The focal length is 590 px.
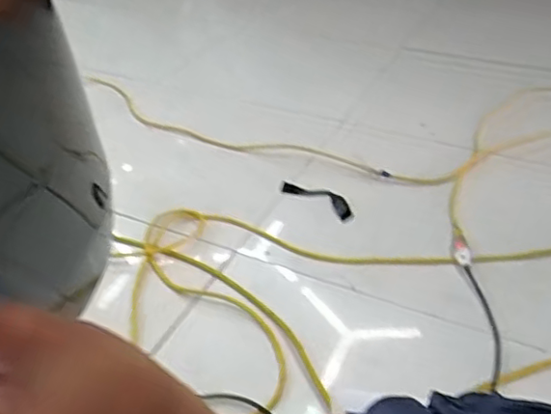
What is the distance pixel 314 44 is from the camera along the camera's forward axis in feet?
7.042

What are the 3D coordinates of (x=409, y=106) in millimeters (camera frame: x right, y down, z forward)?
(439, -330, 1966)

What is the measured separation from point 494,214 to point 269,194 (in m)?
0.465

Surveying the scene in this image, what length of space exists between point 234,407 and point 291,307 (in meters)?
0.222

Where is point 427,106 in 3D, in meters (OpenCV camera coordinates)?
(0.498, -0.330, 1.967)

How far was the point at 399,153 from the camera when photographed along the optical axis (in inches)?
60.84

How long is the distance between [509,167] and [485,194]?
15.7cm

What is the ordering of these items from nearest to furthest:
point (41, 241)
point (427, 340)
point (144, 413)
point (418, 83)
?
point (144, 413) < point (41, 241) < point (427, 340) < point (418, 83)

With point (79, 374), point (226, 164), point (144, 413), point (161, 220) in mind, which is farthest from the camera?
point (226, 164)

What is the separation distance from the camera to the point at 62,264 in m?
0.555

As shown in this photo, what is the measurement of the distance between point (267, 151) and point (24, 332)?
1.308m

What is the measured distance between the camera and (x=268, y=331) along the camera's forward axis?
0.979 metres

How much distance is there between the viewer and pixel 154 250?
1.128m

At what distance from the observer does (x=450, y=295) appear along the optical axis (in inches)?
41.94

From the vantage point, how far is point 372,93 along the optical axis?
203.2 centimetres

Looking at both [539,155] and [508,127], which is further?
[508,127]

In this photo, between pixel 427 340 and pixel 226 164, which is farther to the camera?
pixel 226 164

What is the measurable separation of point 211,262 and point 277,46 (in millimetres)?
1319

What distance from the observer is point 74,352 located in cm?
16.3

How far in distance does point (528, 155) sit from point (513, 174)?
12.1cm

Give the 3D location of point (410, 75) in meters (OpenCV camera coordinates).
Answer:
(0.450, -0.440, 1.998)

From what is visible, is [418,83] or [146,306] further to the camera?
[418,83]

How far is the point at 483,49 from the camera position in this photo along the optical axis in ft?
6.633
